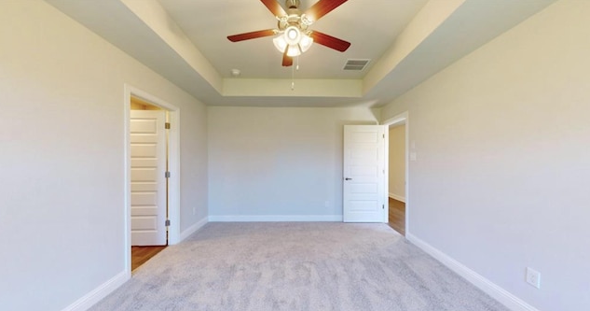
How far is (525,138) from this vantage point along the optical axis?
198cm

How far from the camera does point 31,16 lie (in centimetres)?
164

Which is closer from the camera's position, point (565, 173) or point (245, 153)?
point (565, 173)

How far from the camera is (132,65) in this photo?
2.63 metres

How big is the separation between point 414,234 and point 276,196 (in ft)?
8.56

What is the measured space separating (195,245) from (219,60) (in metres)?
2.70

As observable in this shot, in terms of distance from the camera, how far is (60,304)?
185 centimetres

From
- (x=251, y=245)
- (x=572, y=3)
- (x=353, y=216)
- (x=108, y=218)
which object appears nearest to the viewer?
(x=572, y=3)

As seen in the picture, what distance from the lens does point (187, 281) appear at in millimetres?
2547

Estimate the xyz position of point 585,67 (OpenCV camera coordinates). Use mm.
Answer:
(1909, -575, 1589)

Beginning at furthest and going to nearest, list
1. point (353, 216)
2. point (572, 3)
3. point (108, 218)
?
1. point (353, 216)
2. point (108, 218)
3. point (572, 3)

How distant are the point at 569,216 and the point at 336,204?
3591 millimetres

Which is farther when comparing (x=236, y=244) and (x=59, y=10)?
(x=236, y=244)

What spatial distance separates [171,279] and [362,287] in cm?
200

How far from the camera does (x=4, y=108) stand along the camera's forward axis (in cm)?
151

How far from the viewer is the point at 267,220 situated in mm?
4970

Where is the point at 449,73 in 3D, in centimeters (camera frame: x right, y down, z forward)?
(184, -98, 288)

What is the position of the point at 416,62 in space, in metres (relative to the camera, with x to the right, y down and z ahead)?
(1.37, -1.06, 2.75)

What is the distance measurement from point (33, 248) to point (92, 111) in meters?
1.13

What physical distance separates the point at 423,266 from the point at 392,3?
287 cm

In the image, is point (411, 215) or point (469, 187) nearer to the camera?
point (469, 187)

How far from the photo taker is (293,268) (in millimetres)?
2852

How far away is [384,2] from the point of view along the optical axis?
7.07 feet
